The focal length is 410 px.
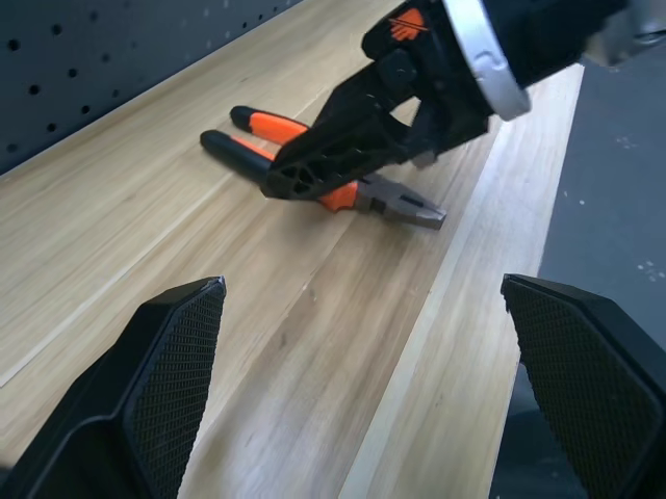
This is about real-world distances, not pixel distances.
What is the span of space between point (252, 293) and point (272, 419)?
63mm

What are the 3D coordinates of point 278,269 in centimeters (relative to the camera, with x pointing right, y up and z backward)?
(-2.9, -1.0, -21.8)

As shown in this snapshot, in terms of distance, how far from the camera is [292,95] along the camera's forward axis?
1.047ft

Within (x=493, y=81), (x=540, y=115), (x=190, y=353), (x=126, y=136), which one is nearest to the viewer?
(x=190, y=353)

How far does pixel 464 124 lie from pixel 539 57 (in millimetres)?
32

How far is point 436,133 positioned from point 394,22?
0.143ft

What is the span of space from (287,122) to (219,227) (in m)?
0.09

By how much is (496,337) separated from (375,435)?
8.5cm

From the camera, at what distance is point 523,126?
13.60 inches

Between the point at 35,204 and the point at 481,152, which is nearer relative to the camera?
the point at 35,204

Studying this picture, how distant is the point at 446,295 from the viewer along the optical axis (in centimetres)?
22.5

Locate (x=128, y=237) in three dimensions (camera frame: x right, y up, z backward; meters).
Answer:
(-0.108, 0.007, -0.216)

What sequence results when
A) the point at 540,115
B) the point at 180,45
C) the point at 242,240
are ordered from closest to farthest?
the point at 242,240 → the point at 180,45 → the point at 540,115

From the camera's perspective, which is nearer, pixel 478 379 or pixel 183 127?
pixel 478 379

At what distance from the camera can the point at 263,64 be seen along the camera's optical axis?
1.123 feet

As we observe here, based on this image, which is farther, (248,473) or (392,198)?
(392,198)

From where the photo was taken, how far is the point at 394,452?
172 mm

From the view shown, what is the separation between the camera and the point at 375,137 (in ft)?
0.51

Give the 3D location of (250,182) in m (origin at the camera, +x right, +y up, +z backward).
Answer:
(-0.051, 0.043, -0.254)

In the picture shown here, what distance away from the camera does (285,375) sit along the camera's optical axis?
18.4 cm

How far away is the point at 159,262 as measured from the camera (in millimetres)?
209

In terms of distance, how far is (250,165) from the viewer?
9.79 inches

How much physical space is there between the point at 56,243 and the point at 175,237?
0.190ft
